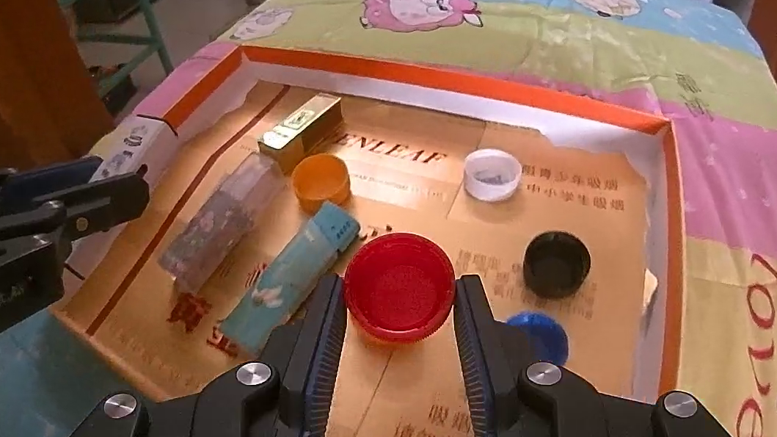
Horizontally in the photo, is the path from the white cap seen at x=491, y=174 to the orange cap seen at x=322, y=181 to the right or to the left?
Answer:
Left.
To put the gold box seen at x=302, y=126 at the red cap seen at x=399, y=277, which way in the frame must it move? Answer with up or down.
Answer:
Down.
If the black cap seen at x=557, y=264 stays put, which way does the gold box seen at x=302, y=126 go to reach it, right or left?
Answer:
Right.
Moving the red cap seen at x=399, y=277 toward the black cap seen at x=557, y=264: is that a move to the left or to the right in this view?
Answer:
Right.
